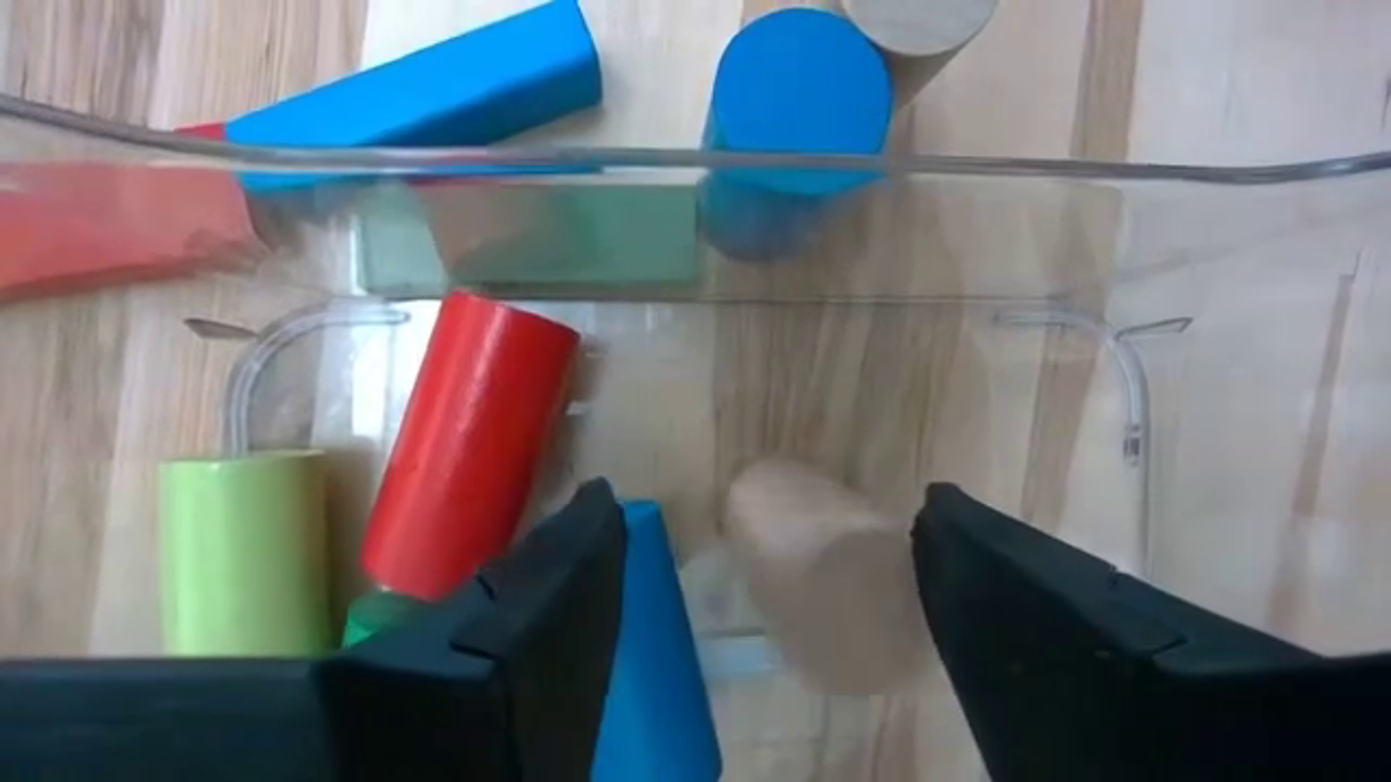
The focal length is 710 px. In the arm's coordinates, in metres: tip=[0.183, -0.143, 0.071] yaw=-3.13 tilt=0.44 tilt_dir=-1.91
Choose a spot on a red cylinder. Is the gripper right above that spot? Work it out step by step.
Red cylinder: pixel (500, 355)
Spot straight below the gripper: (703, 491)
Gap right in the image ≈ -0.045 m
Gap up in the image ≈ 0.030 m
Image right, in the arm's axes = (cos(yaw), sin(yaw)) = (cos(-3.13), sin(-3.13)) = (-1.000, -0.012)
Image up, in the arm's axes = (-sin(yaw), cos(yaw)) = (0.012, -1.000)
Move = gap right · image right + gap up · image up = -0.045 · (-1.000, -0.012) + 0.030 · (0.012, -1.000) = (0.045, -0.029) m
Goal = tip + move = (0.183, -0.143) + (0.045, -0.029) = (0.228, -0.172) m
Length of the move = √(0.045² + (-0.029)²) = 0.054 m
Lined up (within 0.02 m)? 0.054 ≥ 0.02, so no
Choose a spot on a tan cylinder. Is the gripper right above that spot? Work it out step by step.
Tan cylinder: pixel (829, 604)
Spot straight below the gripper: (703, 491)
Gap right in the image ≈ 0.011 m
Gap up in the image ≈ -0.014 m
Image right, in the arm's axes = (cos(yaw), sin(yaw)) = (cos(-3.13), sin(-3.13)) = (-1.000, -0.012)
Image up, in the arm's axes = (-sin(yaw), cos(yaw)) = (0.012, -1.000)
Move = gap right · image right + gap up · image up = 0.011 · (-1.000, -0.012) + (-0.014) · (0.012, -1.000) = (-0.011, 0.014) m
Goal = tip + move = (0.183, -0.143) + (-0.011, 0.014) = (0.172, -0.129) m
Length of the move = √((-0.011)² + 0.014²) = 0.018 m
Lined up (within 0.02 m)? 0.018 < 0.02, so yes
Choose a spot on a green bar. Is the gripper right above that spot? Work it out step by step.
Green bar: pixel (244, 535)
Spot straight below the gripper: (703, 491)
Gap right in the image ≈ -0.092 m
Gap up in the image ≈ -0.004 m
Image right, in the arm's axes = (cos(yaw), sin(yaw)) = (cos(-3.13), sin(-3.13)) = (-1.000, -0.012)
Image up, in the arm's axes = (-sin(yaw), cos(yaw)) = (0.012, -1.000)
Move = gap right · image right + gap up · image up = -0.092 · (-1.000, -0.012) + (-0.004) · (0.012, -1.000) = (0.092, 0.005) m
Goal = tip + move = (0.183, -0.143) + (0.092, 0.005) = (0.275, -0.138) m
Length of the move = √(0.092² + 0.005²) = 0.092 m
Lined up (within 0.02 m)? 0.092 ≥ 0.02, so no
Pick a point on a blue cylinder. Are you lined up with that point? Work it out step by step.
Blue cylinder: pixel (805, 87)
Spot straight below the gripper: (703, 491)
Gap right in the image ≈ 0.007 m
Gap up in the image ≈ 0.070 m
Image right, in the arm's axes = (cos(yaw), sin(yaw)) = (cos(-3.13), sin(-3.13)) = (-1.000, -0.012)
Image up, in the arm's axes = (-sin(yaw), cos(yaw)) = (0.012, -1.000)
Move = gap right · image right + gap up · image up = 0.007 · (-1.000, -0.012) + 0.070 · (0.012, -1.000) = (-0.006, -0.070) m
Goal = tip + move = (0.183, -0.143) + (-0.006, -0.070) = (0.177, -0.213) m
Length of the move = √((-0.006)² + (-0.070)²) = 0.070 m
Lined up (within 0.02 m)? 0.070 ≥ 0.02, so no
